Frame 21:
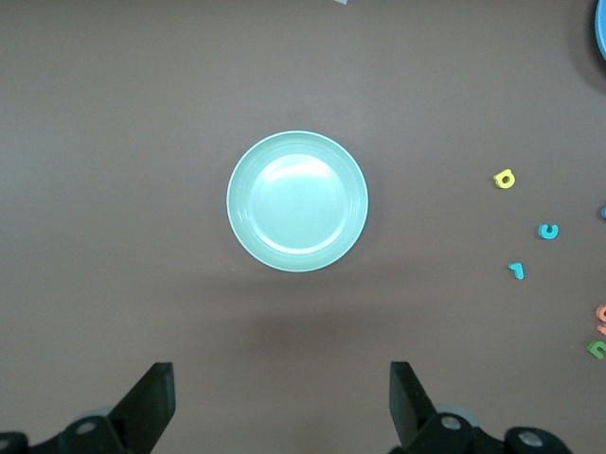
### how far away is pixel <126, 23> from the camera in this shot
I'd say 20.2 in.

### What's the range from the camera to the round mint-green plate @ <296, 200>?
Maybe 20.9 in.

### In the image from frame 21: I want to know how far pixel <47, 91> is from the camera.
I'd say 20.5 in.

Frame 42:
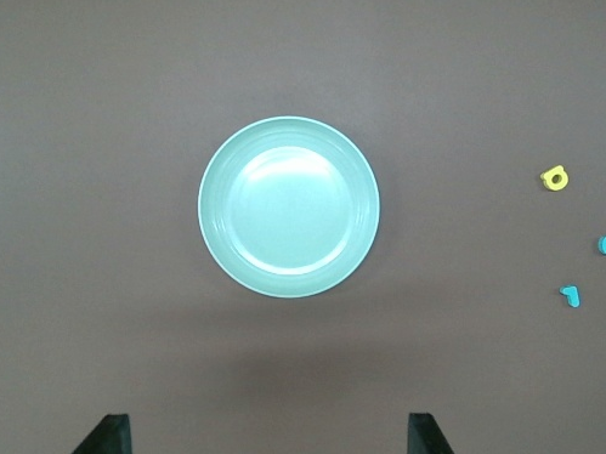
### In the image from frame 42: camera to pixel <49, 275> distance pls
About 21.3 in.

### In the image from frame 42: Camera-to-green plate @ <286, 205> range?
About 20.9 in from the camera.

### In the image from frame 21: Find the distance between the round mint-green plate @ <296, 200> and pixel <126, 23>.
About 13.6 in apart.

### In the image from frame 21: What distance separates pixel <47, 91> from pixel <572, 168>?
Just about 30.2 in.

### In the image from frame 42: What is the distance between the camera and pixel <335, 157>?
Around 20.6 in.

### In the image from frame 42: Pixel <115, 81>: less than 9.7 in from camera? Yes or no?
no

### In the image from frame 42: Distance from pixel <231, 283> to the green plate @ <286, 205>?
Estimated: 4.4 in.

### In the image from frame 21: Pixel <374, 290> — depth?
Depth: 21.6 in.

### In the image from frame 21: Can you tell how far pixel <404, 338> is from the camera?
21.9 in from the camera.

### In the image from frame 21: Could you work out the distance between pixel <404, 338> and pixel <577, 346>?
10.5 in

